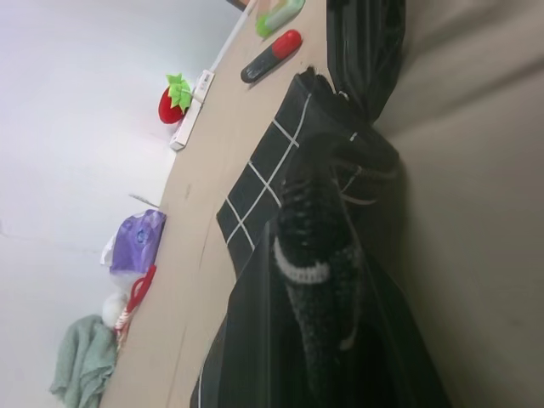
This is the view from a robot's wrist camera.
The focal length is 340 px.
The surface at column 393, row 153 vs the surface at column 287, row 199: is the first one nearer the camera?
no
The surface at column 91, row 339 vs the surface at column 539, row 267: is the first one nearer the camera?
no
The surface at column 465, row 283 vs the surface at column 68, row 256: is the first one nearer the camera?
yes
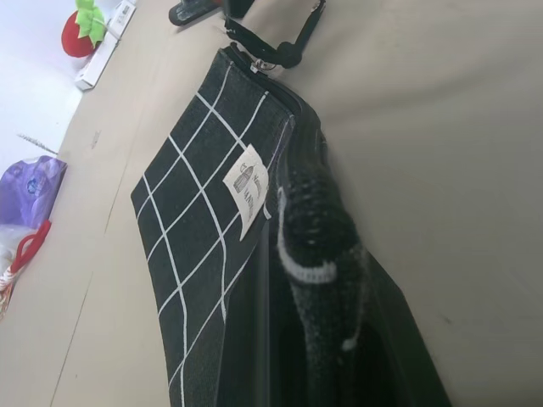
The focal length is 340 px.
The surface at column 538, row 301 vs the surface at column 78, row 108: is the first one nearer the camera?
yes
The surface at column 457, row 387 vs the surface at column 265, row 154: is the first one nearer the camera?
yes
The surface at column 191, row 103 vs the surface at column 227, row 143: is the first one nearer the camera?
no
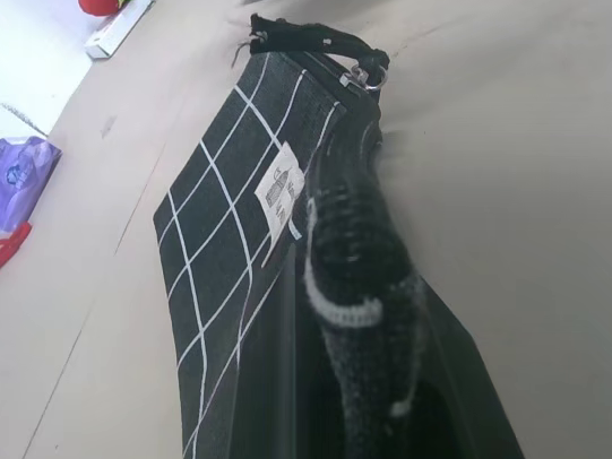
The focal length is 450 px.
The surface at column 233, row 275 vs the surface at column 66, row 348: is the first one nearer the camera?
yes
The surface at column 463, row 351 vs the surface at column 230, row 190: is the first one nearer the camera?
yes
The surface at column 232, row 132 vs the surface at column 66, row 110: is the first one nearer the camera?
yes
